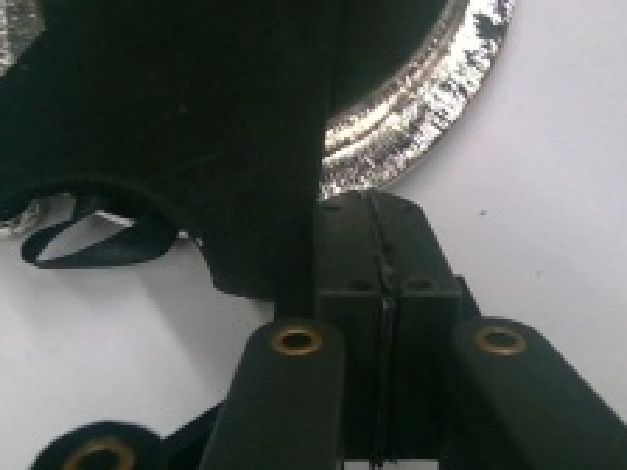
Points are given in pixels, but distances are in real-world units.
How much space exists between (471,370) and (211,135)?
81 mm

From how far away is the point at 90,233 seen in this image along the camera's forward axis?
11.8 centimetres

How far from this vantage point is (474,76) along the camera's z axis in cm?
13.5

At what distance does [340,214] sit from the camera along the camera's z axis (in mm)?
102

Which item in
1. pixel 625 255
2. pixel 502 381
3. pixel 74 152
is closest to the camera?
pixel 502 381

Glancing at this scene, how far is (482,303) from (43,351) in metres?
0.081

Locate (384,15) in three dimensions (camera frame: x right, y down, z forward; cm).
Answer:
(1.6, -4.9, 13.4)

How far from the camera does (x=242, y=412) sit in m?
0.061

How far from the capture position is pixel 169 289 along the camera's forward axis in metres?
0.114

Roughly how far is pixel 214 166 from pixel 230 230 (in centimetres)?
2.0

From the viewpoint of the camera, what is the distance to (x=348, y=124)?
113 millimetres

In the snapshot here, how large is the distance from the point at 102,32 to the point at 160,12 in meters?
0.017

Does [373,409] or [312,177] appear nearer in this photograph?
[373,409]

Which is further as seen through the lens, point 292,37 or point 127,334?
point 292,37

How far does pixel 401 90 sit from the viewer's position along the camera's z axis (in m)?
0.132

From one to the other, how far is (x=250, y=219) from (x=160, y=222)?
1.7 centimetres

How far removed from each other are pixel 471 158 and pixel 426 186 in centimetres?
1.3

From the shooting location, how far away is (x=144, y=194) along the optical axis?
0.345 ft

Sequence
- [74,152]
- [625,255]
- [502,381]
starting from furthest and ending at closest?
[625,255], [74,152], [502,381]

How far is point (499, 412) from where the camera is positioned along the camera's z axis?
6.2 cm

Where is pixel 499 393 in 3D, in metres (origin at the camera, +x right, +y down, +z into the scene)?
(0.019, 0.016, 0.064)

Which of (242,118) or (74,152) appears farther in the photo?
(242,118)

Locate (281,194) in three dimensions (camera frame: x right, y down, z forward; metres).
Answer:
(-0.006, -0.008, 0.116)
